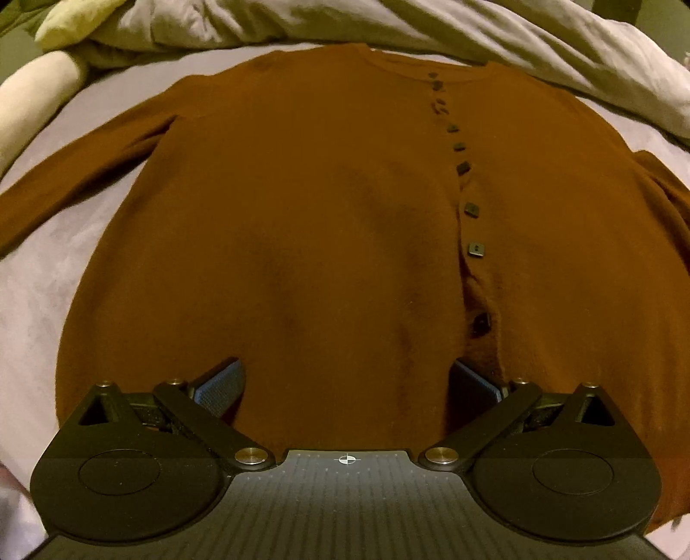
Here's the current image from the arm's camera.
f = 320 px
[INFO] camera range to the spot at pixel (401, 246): 157 millimetres
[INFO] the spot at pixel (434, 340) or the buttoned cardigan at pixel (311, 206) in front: the spot at pixel (434, 340)
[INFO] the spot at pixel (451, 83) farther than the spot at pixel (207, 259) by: 132 millimetres
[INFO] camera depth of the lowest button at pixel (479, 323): 132 millimetres
